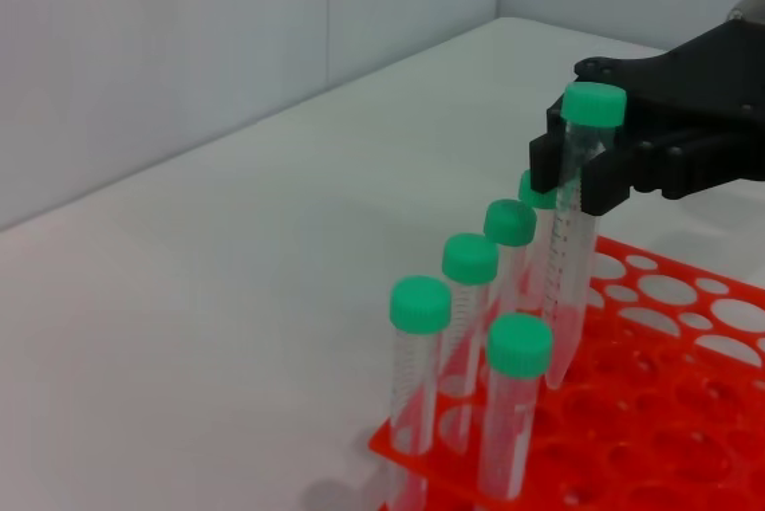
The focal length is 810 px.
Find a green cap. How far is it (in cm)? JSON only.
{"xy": [519, 337], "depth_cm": 25.9}
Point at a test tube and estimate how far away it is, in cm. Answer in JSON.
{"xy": [594, 107], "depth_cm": 31.5}
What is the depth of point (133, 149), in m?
0.587
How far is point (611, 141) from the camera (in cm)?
32.6
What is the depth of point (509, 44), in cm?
95.5
